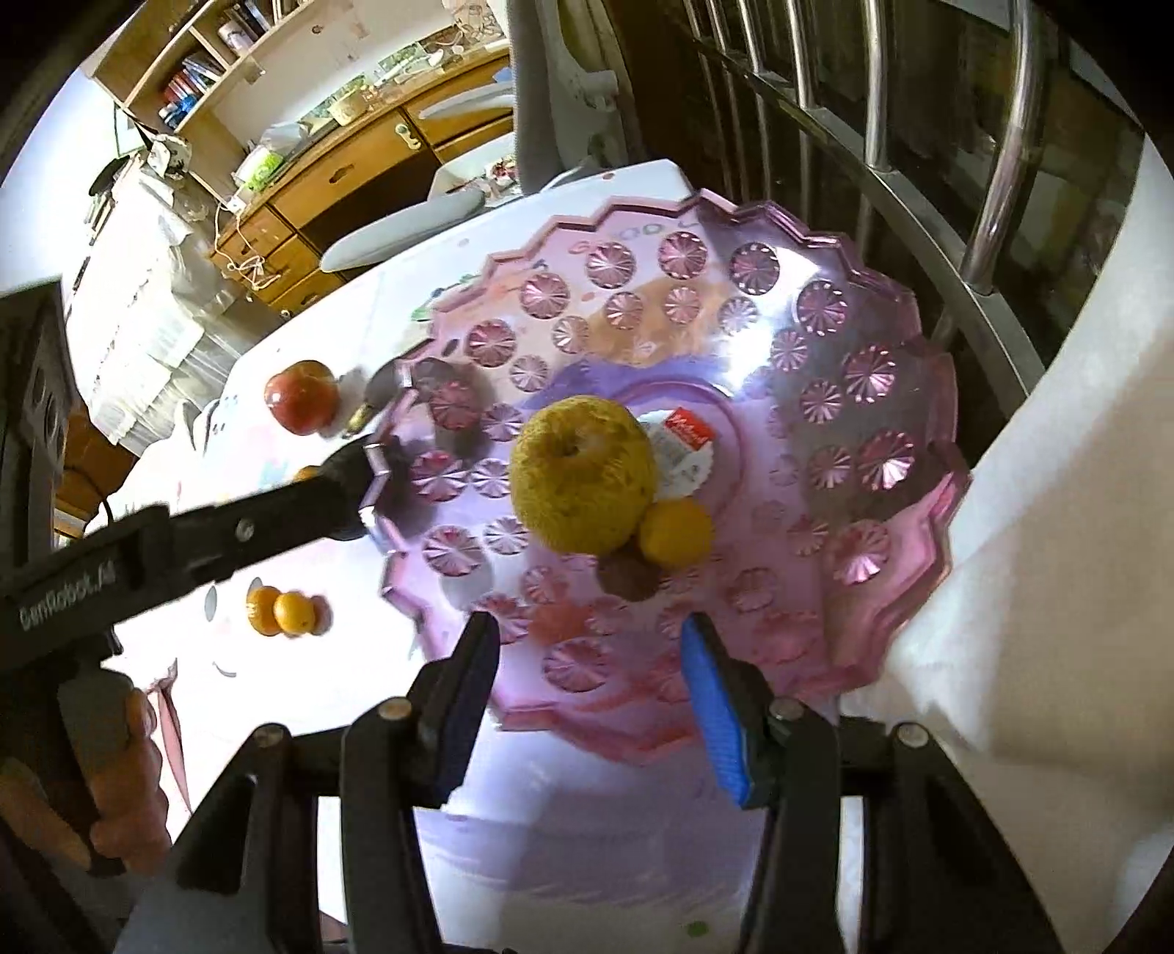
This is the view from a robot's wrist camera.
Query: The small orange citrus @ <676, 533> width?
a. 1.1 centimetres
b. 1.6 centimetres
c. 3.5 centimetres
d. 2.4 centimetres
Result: c
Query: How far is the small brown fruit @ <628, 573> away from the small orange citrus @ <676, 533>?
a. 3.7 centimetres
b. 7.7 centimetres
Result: a
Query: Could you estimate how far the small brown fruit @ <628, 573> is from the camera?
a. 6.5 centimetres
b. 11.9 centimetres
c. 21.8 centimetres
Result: c
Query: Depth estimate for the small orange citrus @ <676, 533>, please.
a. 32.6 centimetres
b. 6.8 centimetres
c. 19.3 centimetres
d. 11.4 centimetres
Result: c
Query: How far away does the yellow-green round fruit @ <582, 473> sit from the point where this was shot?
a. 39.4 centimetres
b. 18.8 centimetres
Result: b
